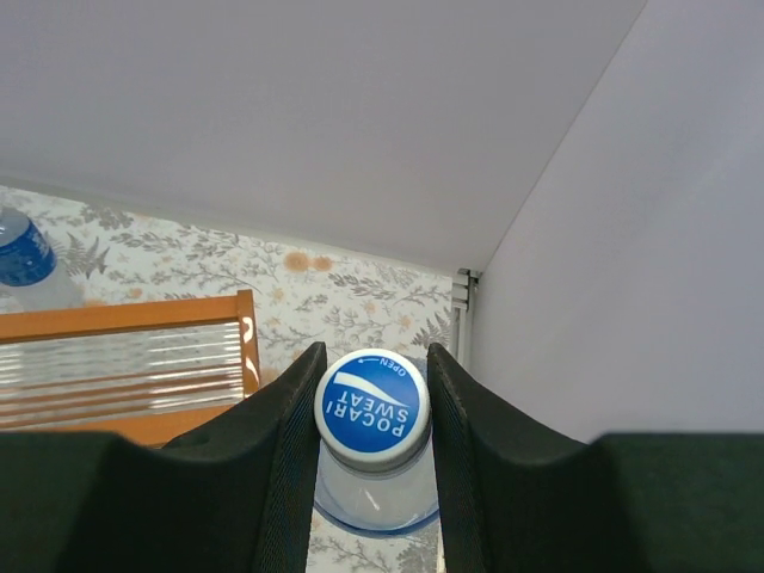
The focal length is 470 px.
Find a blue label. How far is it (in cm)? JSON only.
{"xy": [370, 405], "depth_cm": 11.6}
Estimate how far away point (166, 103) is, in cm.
60.6
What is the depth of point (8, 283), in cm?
52.7
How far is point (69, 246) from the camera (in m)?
0.683
